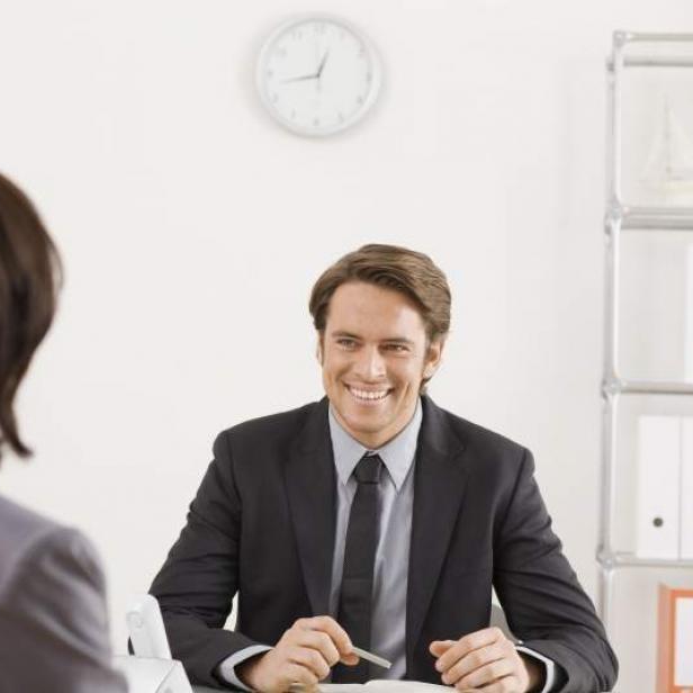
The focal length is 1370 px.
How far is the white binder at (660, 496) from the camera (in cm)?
336.7
